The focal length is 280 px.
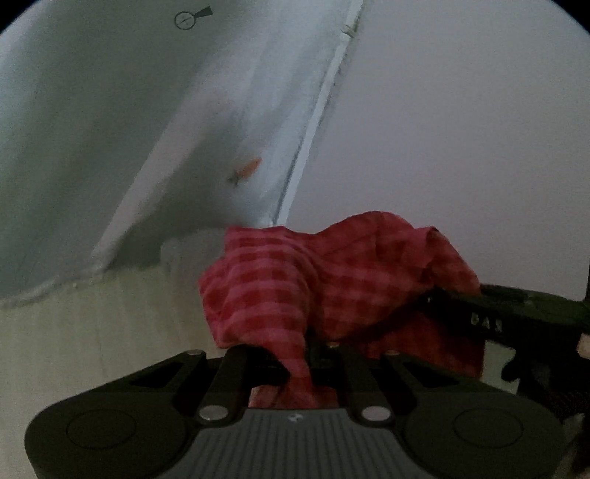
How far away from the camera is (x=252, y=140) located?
1.367 ft

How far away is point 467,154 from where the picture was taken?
0.303 metres

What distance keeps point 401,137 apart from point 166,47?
0.370 meters

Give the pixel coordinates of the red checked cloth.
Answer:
[295,287]

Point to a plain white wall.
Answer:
[460, 129]

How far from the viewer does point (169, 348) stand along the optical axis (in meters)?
0.311

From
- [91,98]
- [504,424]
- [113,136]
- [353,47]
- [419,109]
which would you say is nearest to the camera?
[504,424]

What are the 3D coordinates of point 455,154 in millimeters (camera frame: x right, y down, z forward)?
(223, -153, 317)

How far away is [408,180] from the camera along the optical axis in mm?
386

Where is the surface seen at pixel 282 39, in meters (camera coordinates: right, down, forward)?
(-0.024, -0.352, 0.322)

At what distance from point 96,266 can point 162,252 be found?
0.411 ft

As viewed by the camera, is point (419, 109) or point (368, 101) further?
point (368, 101)

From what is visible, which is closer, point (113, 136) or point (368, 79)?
point (113, 136)

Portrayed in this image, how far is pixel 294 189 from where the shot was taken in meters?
0.573

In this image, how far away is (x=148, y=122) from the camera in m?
0.295

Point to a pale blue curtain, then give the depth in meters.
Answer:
(110, 122), 0.261 meters

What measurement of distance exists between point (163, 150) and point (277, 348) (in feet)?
1.180

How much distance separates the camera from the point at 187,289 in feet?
1.313

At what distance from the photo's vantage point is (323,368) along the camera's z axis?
9.1 cm

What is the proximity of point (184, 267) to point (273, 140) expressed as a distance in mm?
268
